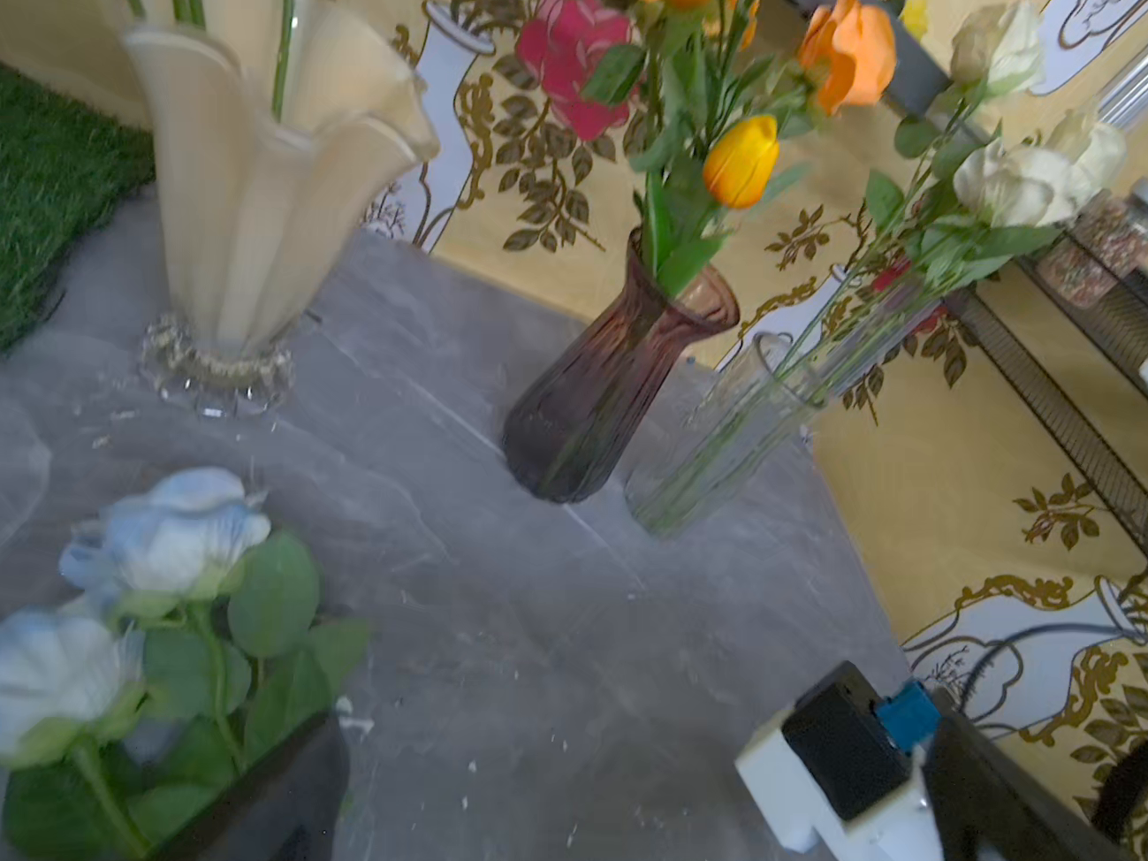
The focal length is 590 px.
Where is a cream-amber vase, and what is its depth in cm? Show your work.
Position in the image: (265, 189)
Endpoints: (157, 184), (422, 163)
Span in the image = √((422 − 157)² + (184 − 163)²) = 266 px
True span ≈ 12.9 cm
Distance = focal length × true span / span in the image = 590 × 12.9 / 266 = 28.6 cm
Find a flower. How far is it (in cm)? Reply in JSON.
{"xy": [572, 31], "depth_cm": 54.1}
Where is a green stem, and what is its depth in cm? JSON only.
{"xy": [83, 752], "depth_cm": 24.7}
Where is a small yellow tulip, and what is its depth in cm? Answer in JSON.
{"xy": [742, 156], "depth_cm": 30.2}
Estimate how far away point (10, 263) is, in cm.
35.5
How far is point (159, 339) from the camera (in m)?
0.39
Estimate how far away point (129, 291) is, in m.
0.41
